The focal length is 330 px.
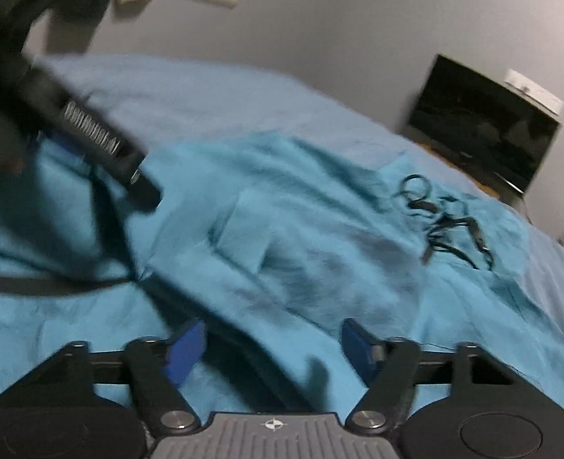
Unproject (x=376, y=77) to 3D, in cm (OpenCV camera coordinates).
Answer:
(67.6, -109.5, 211.2)

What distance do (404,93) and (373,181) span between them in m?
1.900

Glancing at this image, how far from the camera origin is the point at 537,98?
4.604 ft

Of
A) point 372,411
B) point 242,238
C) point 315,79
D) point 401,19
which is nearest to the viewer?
point 372,411

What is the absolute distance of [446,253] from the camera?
1.328 feet

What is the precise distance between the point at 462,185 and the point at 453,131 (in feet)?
3.865

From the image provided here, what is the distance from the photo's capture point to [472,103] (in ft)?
5.111

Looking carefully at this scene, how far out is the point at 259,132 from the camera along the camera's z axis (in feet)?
1.745

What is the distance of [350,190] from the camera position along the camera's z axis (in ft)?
1.435

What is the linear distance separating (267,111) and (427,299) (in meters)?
0.500

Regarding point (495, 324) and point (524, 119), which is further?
point (524, 119)

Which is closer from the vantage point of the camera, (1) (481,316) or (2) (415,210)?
(1) (481,316)

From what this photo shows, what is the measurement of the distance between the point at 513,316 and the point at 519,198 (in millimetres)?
1634

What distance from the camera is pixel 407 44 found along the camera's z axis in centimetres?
189.3

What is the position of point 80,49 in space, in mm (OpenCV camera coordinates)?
(-1086, -1000, 1336)

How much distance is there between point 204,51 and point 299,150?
6.274ft

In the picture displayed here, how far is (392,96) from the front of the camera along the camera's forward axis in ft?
6.779

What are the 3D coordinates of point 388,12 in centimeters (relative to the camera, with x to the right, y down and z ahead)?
(77.7, -158.6, 191.0)

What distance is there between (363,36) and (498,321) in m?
2.390

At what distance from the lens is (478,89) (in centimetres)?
151.0

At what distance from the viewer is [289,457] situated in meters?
0.047

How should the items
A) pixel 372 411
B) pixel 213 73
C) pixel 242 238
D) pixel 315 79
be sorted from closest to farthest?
pixel 372 411, pixel 242 238, pixel 213 73, pixel 315 79

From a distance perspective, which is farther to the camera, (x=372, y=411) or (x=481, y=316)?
(x=481, y=316)
